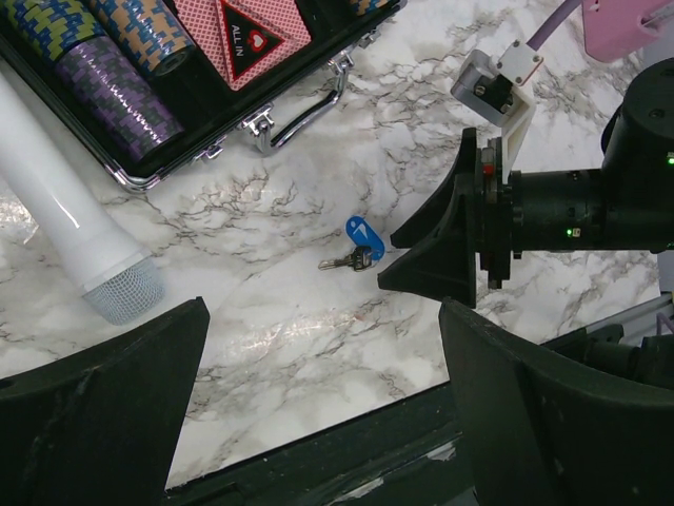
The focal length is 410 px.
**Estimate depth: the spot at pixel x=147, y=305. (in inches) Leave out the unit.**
10.3

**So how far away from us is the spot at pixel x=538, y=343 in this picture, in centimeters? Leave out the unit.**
53.4

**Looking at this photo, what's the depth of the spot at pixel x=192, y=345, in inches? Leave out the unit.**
5.3

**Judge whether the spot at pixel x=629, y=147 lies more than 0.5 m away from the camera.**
No

